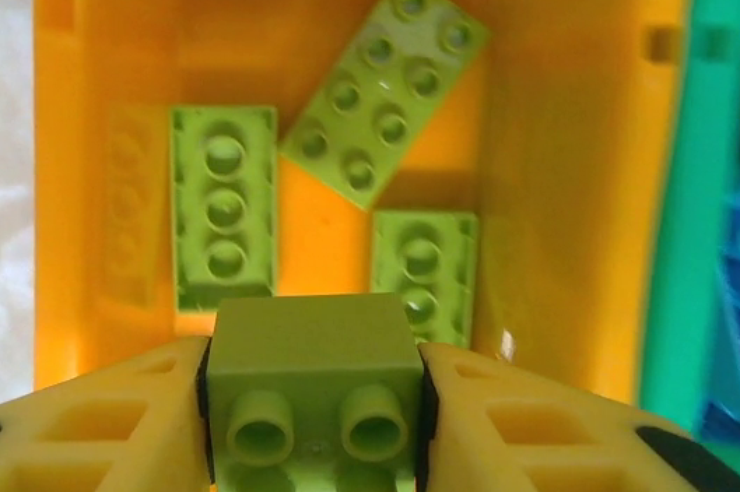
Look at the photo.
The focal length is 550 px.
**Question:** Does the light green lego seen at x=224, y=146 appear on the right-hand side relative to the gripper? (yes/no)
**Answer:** No.

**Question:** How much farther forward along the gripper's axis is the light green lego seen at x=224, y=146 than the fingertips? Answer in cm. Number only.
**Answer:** 8.1

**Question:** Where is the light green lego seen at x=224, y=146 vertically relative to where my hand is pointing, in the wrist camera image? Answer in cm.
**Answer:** 0.6 up

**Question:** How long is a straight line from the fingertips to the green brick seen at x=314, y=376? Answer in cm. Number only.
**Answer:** 1.7

